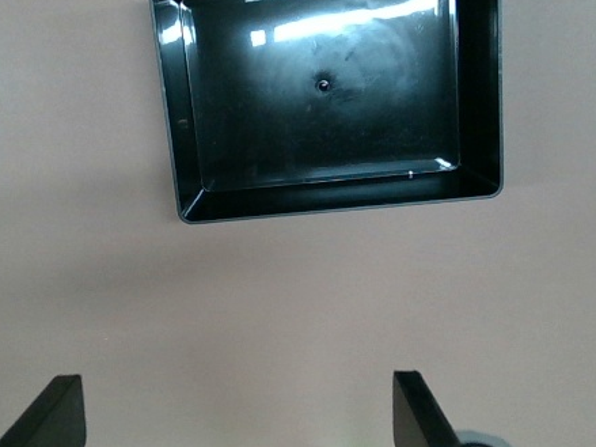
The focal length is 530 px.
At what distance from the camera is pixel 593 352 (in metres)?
0.69

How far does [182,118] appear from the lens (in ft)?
1.83

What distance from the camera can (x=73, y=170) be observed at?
60.8 cm

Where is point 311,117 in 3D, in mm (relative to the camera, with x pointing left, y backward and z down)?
(-15, -601, -122)

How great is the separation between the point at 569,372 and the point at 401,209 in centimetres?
30.8

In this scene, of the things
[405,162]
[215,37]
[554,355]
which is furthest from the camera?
[554,355]

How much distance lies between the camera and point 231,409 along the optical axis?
0.69 metres

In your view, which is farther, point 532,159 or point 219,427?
point 219,427

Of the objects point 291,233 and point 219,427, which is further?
point 219,427

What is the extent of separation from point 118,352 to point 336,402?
28.6 cm

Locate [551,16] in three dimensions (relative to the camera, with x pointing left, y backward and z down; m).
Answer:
(-0.281, -0.578, -0.229)

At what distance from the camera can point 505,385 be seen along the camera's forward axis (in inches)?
27.32

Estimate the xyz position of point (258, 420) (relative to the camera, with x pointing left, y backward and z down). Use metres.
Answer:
(0.052, -0.700, 0.256)

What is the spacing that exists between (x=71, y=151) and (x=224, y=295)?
252 mm

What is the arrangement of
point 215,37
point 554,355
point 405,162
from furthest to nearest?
point 554,355 > point 405,162 > point 215,37

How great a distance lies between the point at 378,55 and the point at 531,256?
0.30 meters

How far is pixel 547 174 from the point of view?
2.048 ft

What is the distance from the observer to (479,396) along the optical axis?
2.287 ft

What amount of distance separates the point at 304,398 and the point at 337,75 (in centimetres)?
40.8

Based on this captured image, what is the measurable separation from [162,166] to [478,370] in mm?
470

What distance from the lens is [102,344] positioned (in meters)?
0.67

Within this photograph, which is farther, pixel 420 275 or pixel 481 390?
pixel 481 390

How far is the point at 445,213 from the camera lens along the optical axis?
0.64m
